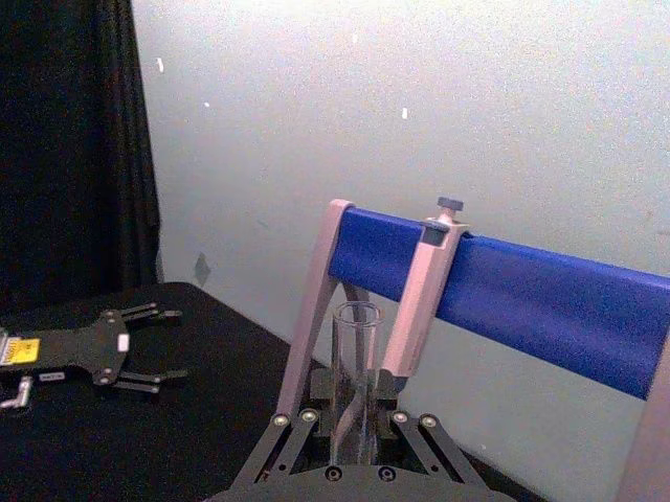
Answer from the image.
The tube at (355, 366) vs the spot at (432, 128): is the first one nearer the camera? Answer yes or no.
yes
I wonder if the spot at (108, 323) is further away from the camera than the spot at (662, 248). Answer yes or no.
yes
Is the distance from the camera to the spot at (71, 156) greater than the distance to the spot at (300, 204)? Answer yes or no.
yes
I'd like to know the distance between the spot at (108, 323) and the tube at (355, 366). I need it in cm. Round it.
35
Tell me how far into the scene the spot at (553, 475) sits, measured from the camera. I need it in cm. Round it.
40
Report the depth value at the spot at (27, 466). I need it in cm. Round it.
40
